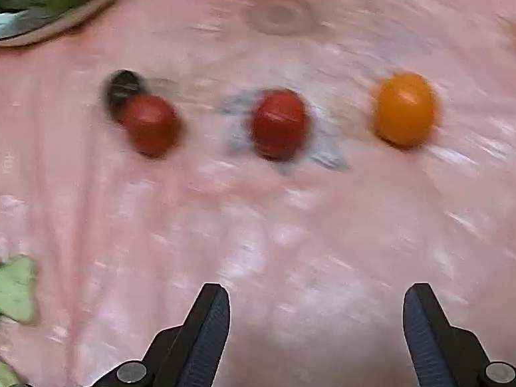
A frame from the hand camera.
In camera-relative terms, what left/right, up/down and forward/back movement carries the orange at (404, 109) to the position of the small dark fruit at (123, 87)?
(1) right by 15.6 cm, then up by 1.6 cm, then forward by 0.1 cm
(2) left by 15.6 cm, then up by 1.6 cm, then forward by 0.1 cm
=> 2
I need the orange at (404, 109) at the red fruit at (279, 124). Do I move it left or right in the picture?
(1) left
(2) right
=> 1
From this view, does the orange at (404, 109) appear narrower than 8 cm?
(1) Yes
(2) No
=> 1
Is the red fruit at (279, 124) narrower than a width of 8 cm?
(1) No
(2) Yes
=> 2
